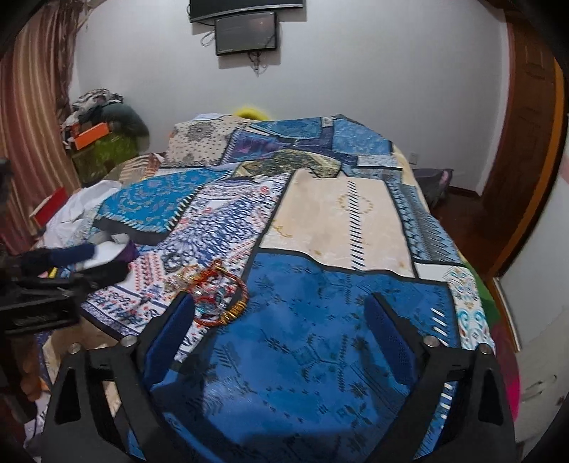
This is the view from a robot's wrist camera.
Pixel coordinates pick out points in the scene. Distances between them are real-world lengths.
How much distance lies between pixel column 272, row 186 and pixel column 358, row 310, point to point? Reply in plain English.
Roughly 205 millimeters.

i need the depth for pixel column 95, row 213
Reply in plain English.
About 344 millimeters from the camera.

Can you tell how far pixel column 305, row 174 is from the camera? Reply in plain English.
Depth: 353 millimeters.

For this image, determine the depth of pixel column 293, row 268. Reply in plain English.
It's 191 millimeters away.

